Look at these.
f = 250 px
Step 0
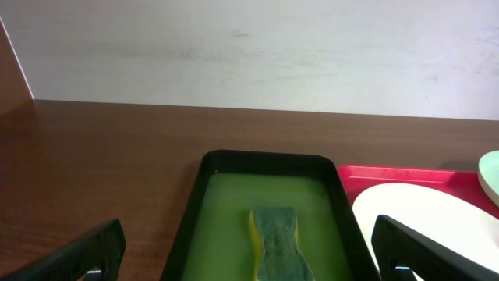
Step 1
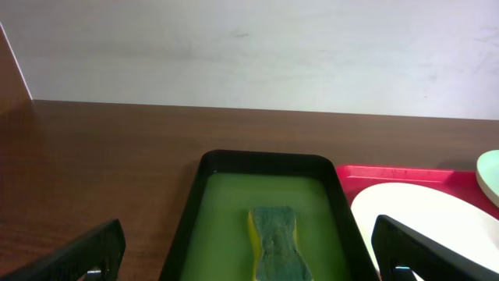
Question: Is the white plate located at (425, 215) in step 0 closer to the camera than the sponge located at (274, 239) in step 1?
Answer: nope

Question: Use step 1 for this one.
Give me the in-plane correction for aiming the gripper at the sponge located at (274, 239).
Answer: 2.6 cm to the right, 13.3 cm down

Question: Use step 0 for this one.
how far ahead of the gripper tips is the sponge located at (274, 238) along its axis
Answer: around 11.9 cm

